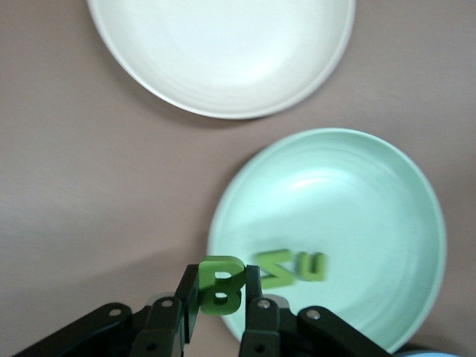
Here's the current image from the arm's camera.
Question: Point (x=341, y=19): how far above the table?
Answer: Its height is 1 in.

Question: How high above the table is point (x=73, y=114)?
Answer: Its height is 0 in.

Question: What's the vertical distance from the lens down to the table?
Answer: The camera is at 9 in.

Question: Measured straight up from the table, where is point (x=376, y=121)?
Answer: It's 0 in up.

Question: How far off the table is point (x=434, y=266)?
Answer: Its height is 1 in.

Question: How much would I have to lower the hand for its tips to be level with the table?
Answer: The tips are 3 in up.

